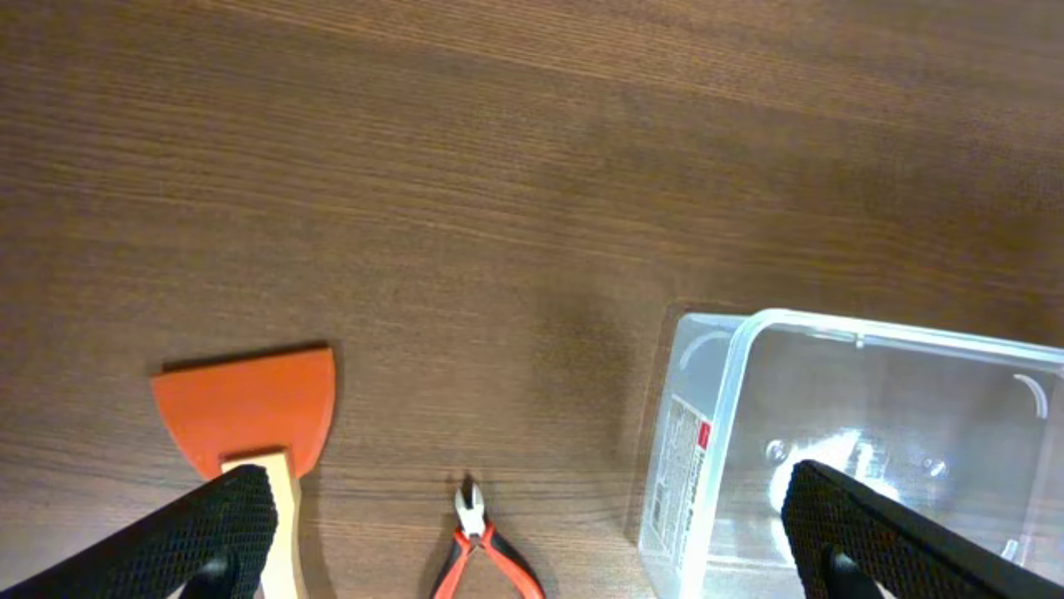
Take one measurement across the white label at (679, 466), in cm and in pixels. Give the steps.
Real size ≈ 8.2 cm
Edges: (663, 550), (692, 406)
Size in pixels = √((692 − 663)² + (550 − 406)²) = 147 px
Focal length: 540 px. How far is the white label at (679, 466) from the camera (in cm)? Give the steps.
Depth = focal length × real size / size in pixels = 540 × 8.2 / 147 = 30.1 cm
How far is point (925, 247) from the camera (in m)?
0.36
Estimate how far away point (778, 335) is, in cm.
34.9
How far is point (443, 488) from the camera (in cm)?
32.8
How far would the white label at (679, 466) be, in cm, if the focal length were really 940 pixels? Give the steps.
Depth = focal length × real size / size in pixels = 940 × 8.2 / 147 = 52.4 cm
